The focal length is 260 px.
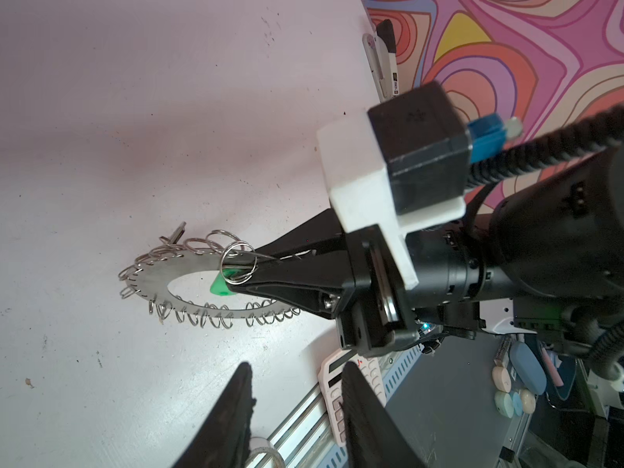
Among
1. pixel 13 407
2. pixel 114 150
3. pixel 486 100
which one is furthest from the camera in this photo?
pixel 486 100

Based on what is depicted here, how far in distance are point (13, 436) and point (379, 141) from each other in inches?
15.75

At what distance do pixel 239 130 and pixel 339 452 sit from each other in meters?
0.509

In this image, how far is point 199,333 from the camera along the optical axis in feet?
1.109

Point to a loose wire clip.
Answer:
[238,261]

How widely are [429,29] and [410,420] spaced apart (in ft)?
2.607

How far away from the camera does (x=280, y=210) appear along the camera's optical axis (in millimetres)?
429

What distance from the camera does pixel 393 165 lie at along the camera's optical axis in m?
0.085

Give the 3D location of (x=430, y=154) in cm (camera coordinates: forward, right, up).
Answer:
(8.2, 3.6, 2.3)

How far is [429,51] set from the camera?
637 mm

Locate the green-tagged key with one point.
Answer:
(220,287)

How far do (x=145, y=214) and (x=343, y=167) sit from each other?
1.047 ft

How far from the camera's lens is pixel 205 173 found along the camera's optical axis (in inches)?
14.49

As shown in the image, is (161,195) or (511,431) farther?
(511,431)

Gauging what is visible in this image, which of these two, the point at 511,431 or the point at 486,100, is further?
the point at 511,431

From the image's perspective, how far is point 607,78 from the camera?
0.471m

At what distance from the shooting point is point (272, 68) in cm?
45.4

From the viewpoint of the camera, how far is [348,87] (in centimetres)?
55.7

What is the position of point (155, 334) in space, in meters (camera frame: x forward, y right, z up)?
(0.310, -0.192, -0.115)
